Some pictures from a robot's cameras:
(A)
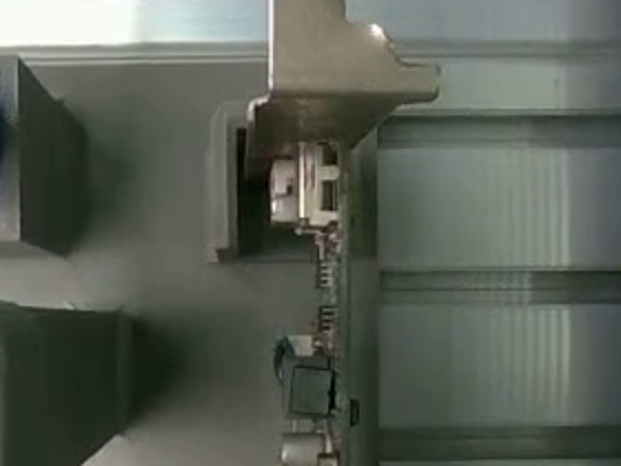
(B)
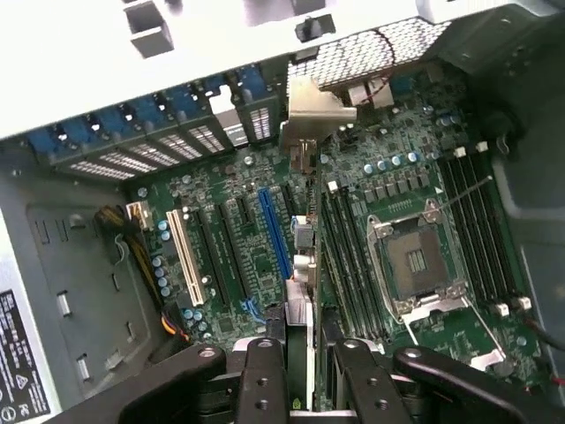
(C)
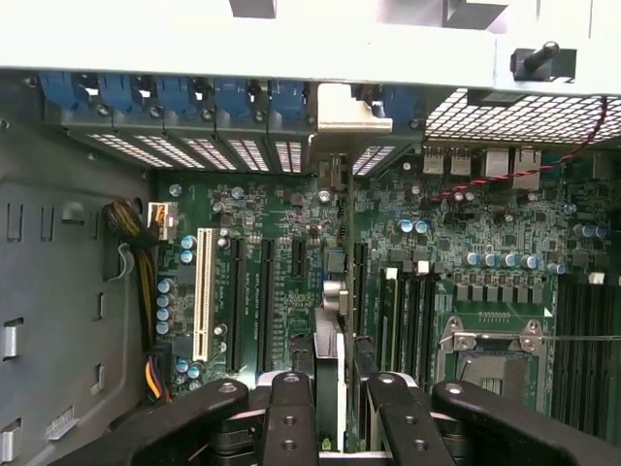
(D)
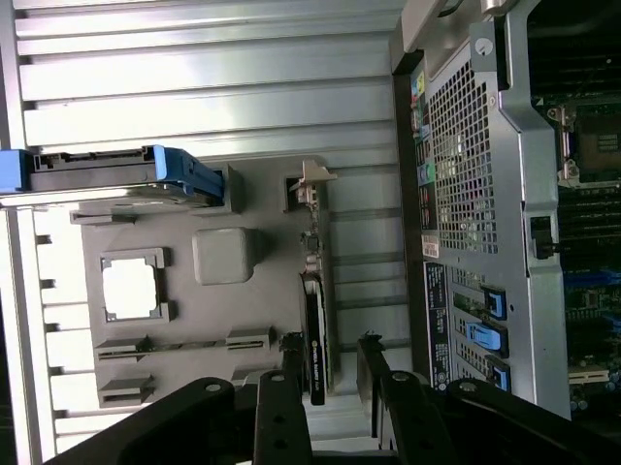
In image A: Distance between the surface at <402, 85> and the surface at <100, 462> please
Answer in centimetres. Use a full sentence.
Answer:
Taking depth into account, the surface at <402, 85> and the surface at <100, 462> are 13.8 centimeters apart.
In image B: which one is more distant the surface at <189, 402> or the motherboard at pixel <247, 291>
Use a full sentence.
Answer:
As for the surface at <189, 402> and the motherboard at pixel <247, 291>, the farther away is the motherboard at pixel <247, 291>.
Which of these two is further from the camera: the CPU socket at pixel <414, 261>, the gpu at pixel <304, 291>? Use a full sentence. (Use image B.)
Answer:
Of the two, the CPU socket at pixel <414, 261> and the gpu at pixel <304, 291>, the farther is the CPU socket.
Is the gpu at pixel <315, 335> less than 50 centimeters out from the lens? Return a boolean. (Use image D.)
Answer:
true
